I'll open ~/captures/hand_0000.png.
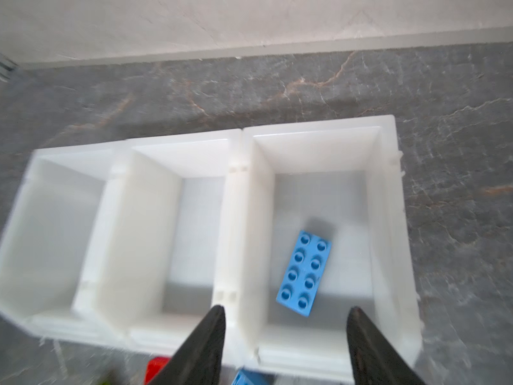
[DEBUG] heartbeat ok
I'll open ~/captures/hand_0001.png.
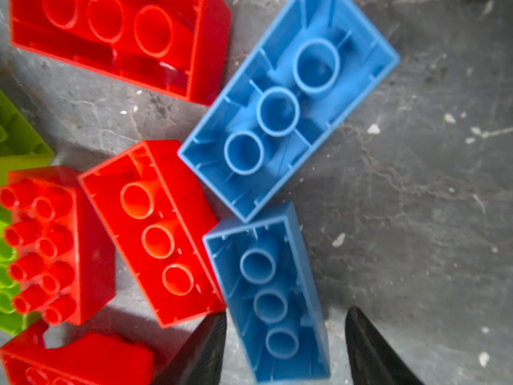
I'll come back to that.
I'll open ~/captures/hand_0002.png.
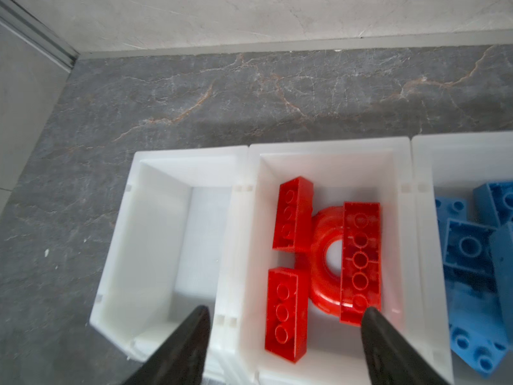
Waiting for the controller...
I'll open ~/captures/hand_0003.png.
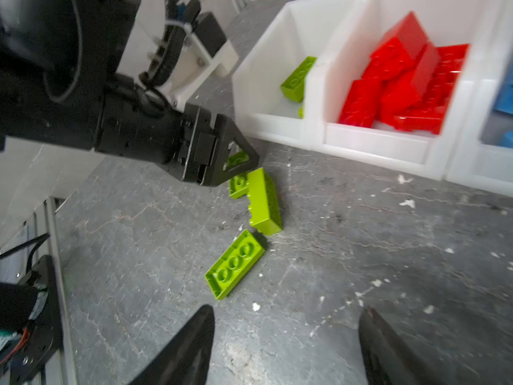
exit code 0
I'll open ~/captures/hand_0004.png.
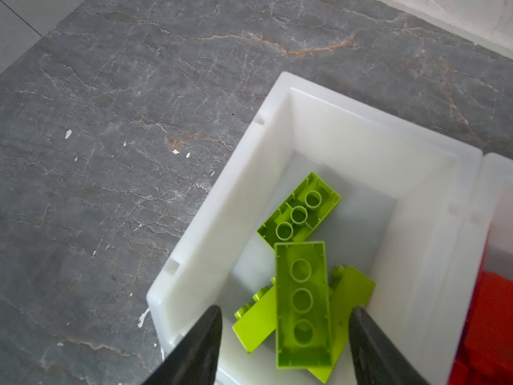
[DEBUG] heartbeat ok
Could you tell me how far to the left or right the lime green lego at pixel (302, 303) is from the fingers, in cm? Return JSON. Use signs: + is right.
{"right_cm": 1.0}
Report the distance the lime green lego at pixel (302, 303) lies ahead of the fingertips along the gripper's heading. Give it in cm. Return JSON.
{"result_cm": 2.7}
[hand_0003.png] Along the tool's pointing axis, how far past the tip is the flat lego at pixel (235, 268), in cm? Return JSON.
{"result_cm": 10.3}
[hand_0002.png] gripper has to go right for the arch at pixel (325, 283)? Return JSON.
{"result": true}
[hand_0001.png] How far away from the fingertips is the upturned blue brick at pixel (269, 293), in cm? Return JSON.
{"result_cm": 2.0}
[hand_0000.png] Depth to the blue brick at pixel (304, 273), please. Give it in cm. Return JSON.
{"result_cm": 19.6}
